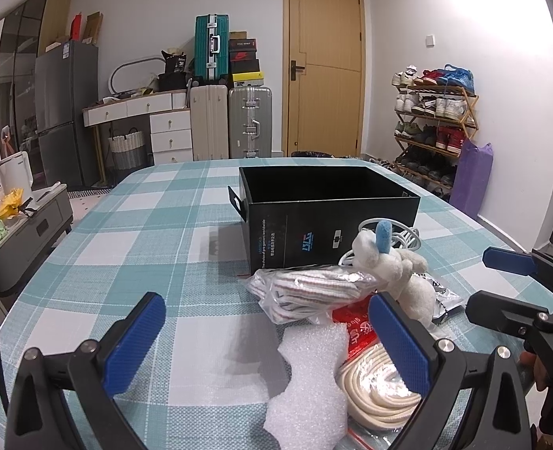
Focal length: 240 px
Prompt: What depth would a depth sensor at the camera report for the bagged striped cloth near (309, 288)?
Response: Maybe 0.122 meters.

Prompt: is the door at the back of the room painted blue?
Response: No, it's light brown wood

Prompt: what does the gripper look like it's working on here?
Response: Probably sorting items into a box

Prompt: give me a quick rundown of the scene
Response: A checkered table holds an open black box with a pile of items in front of it, including a white plush toy, bagged white cable-like bundles and a bumpy white foam-like piece. Gripper fingers with blue pads reach in from the edges. Behind the table are suitcases, a white desk, a wooden door and a shoe rack.

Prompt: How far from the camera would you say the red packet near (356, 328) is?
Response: 0.142 meters, roughly.

